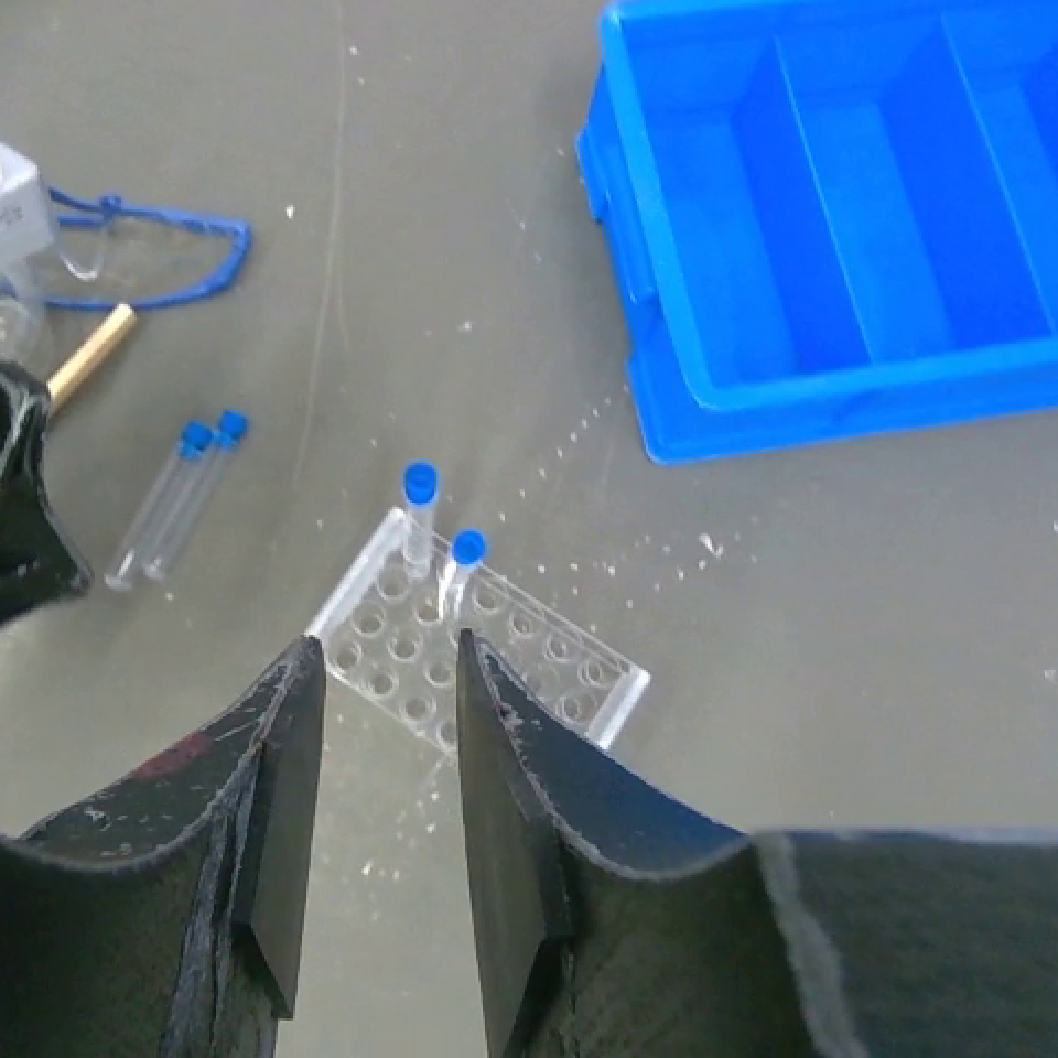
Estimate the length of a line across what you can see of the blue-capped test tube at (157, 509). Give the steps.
Real size ≈ 8.8 cm
Edge pixels: (115, 586), (206, 425)
Size in the image = √((206 − 115)² + (586 − 425)²) = 185 px
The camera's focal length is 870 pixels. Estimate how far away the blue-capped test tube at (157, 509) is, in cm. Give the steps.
Distance from the camera = focal length × real size ÷ size in the image = 870 × 8.8 ÷ 185 = 41.4 cm
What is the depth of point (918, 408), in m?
0.402
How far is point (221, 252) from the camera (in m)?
0.448
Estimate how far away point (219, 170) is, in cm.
46.1
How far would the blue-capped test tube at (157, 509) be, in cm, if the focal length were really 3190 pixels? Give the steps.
Distance from the camera = focal length × real size ÷ size in the image = 3190 × 8.8 ÷ 185 = 151.7 cm
